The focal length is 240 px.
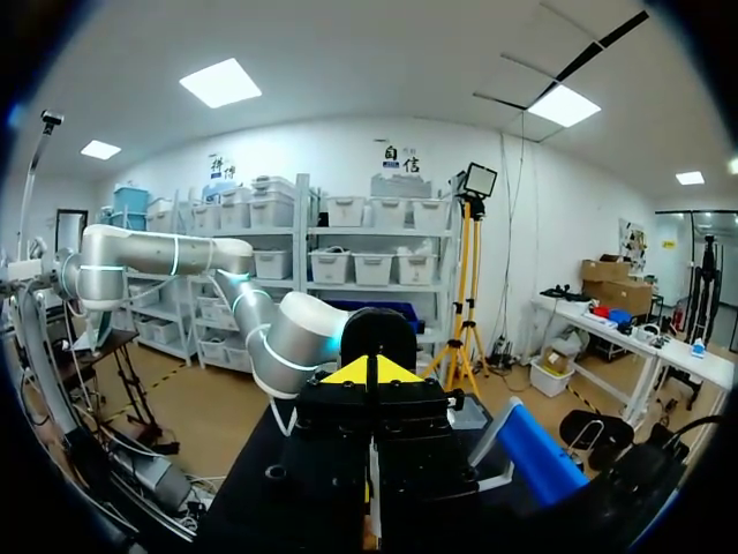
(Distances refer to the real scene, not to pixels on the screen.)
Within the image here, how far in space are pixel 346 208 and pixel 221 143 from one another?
1.97 m

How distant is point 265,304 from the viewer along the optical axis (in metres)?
0.47

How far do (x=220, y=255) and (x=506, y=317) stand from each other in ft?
8.84

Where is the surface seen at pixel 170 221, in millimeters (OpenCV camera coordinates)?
(-2059, -491, 1778)

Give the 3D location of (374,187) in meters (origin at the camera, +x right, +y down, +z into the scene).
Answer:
(0.001, -0.794, 2.266)

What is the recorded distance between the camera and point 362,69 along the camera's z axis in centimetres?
142.4

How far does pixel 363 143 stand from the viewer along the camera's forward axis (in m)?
2.23

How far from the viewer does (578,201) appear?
227.4 cm

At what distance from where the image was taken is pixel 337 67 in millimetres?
1381

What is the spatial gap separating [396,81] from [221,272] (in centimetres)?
196.5

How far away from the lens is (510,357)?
2324 millimetres

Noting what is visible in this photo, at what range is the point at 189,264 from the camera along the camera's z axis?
1.533 feet

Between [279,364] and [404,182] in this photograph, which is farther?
[404,182]

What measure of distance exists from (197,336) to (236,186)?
163.4cm

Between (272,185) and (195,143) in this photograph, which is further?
(195,143)

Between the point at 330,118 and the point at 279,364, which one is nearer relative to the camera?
the point at 279,364

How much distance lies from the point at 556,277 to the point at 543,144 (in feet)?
5.51

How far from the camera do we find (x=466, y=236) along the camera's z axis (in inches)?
63.33

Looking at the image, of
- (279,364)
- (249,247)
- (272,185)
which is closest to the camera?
(279,364)

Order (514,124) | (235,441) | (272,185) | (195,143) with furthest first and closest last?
(195,143), (514,124), (272,185), (235,441)

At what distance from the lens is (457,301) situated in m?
1.76

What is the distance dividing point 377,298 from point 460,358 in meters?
0.99

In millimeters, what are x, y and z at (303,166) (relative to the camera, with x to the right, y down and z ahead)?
(-712, -1043, 2245)
